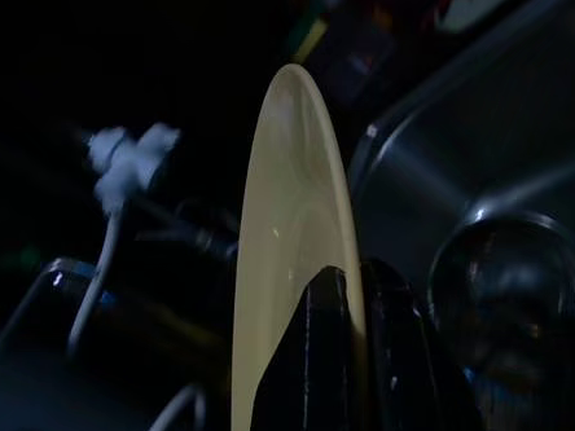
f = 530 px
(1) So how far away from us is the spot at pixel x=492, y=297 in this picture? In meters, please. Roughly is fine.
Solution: Maybe 0.51 meters.
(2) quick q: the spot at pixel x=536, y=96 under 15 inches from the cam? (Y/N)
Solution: N
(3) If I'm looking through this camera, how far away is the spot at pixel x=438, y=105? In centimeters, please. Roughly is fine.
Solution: I'd say 64 centimeters.
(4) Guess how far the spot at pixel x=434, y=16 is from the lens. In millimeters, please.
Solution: It's about 668 millimeters away.
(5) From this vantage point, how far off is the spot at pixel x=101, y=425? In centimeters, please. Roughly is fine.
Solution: It's about 47 centimeters away.
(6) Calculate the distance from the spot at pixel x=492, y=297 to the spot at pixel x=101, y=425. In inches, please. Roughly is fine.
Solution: Straight line: 15 inches.
